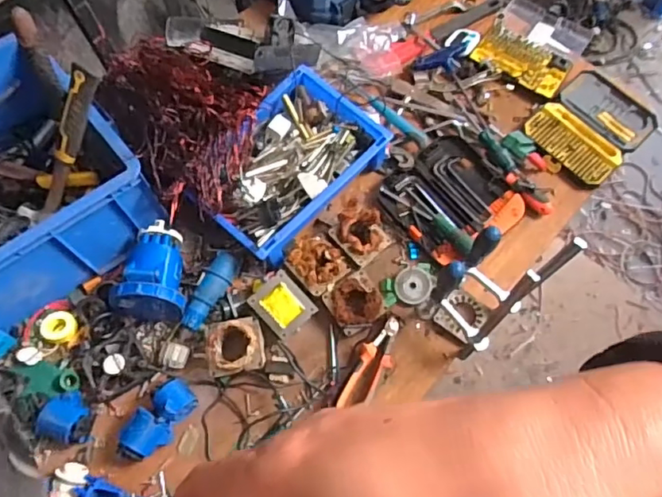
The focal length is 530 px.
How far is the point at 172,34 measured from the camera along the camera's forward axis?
94.4 centimetres

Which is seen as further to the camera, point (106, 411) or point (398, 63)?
point (398, 63)

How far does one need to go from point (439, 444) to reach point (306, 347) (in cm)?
73.1

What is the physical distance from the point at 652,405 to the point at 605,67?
2307 millimetres

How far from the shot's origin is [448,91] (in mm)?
1028

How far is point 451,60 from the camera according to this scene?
1.055 m

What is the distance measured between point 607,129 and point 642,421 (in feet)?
3.329

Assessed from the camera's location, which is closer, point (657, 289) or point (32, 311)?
point (32, 311)

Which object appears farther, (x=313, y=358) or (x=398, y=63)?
(x=398, y=63)

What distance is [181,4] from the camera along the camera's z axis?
1.430 metres

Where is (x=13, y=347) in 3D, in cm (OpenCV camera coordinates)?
(-46.9, 15.0, 83.7)

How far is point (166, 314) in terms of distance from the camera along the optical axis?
87.2 cm

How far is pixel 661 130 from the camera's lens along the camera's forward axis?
1.856 m

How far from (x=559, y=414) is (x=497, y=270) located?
31.34 inches

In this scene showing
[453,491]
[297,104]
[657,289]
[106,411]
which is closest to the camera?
[453,491]

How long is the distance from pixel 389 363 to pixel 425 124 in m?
0.481

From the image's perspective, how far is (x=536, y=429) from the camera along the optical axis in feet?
0.410

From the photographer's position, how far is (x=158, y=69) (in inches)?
32.74

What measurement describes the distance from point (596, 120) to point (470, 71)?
10.41 inches

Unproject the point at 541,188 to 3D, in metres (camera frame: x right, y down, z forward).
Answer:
(0.400, -0.113, 0.958)

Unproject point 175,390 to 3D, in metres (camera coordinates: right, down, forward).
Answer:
(-0.222, 0.206, 0.787)

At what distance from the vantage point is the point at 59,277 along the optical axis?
2.795 ft

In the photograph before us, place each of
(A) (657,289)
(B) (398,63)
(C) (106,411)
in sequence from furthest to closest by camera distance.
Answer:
(A) (657,289) → (B) (398,63) → (C) (106,411)
